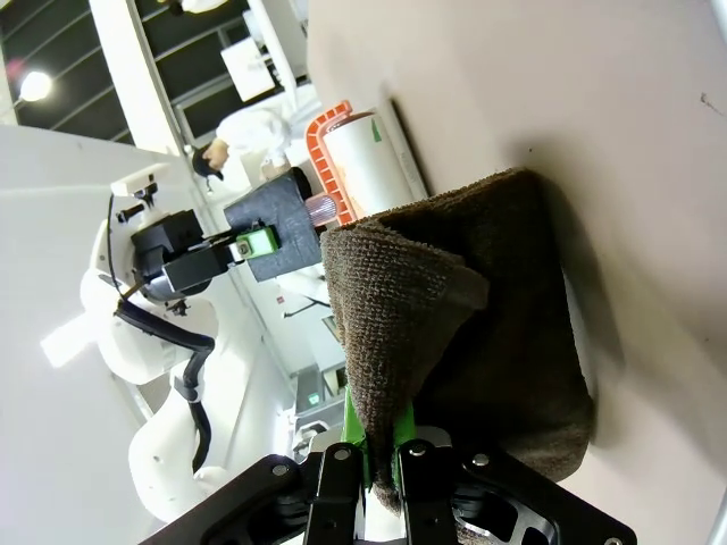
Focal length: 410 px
How far off is the spot at pixel x=195, y=116 from whoever took this picture in feet? A rough figure will do.
Answer: around 17 feet
Could you work out the distance between the spot at pixel x=133, y=73 and the spot at pixel x=36, y=181 in feet? A rough figure will do.
Answer: around 12 feet
Can you tell how far the spot at pixel x=133, y=73 is from the camera in feet? A rough figure will do.
Answer: around 16 feet
Report the depth value at the spot at pixel x=72, y=198. Give it in feet. A rough figure will do.
Answer: around 8 feet
From this vantage point, how far off is the spot at pixel x=36, y=181 in feet? A rough figure will do.
Answer: around 7 feet
nearer the camera? the spot at pixel x=529, y=78 or the spot at pixel x=156, y=244
Answer: the spot at pixel x=529, y=78
